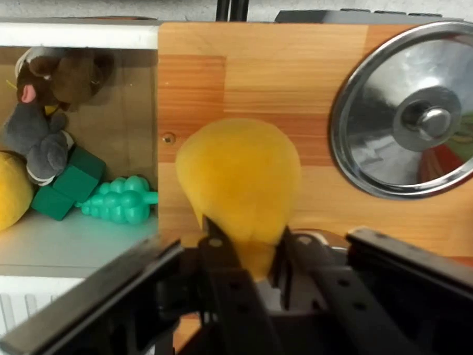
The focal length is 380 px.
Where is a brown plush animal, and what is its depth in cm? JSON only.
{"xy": [71, 78], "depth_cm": 27.3}
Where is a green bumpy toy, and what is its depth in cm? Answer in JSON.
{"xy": [121, 201], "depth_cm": 31.6}
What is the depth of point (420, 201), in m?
0.231
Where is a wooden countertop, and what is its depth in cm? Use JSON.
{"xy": [275, 78], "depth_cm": 20.5}
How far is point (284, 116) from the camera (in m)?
0.213
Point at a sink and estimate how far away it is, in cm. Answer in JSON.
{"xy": [3, 34], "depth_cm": 21.7}
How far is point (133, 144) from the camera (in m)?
0.332
